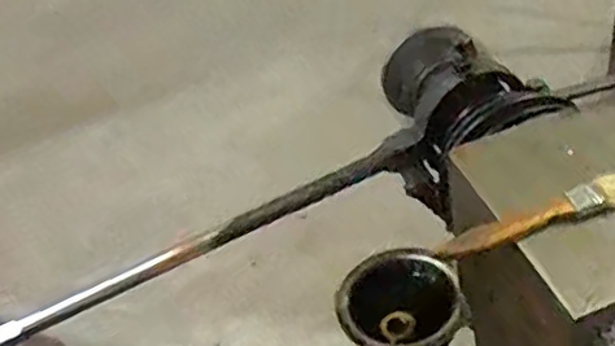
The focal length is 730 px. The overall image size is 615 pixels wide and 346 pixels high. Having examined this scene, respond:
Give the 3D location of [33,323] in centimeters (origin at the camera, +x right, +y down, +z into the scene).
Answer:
(-21.9, 12.1, 63.7)

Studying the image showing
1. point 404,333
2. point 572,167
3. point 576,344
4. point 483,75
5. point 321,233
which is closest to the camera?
point 576,344

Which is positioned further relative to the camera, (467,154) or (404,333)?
(404,333)

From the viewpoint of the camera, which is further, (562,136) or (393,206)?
(393,206)

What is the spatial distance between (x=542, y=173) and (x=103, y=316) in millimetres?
1404

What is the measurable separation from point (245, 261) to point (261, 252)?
41 millimetres

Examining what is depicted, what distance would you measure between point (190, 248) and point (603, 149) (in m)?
0.351

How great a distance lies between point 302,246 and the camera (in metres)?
1.792

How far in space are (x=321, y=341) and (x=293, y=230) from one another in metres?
0.273

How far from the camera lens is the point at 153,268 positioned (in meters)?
0.636

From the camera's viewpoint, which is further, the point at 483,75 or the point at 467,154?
the point at 483,75

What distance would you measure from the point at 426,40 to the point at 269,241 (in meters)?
1.081

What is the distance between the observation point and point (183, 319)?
1.770m

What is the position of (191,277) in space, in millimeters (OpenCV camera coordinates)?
(-262, 241, 1757)

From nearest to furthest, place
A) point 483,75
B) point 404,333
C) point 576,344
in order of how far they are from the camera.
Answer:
1. point 576,344
2. point 483,75
3. point 404,333

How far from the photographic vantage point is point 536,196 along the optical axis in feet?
1.612

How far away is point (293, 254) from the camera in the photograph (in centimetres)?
178.8

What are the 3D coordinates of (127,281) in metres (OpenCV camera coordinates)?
(-0.146, 0.090, 0.638)

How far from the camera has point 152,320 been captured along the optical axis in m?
1.752

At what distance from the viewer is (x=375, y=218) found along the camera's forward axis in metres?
1.793

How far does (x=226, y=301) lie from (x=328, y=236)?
28.2cm

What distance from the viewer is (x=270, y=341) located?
1.773 m

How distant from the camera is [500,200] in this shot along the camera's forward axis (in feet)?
1.627
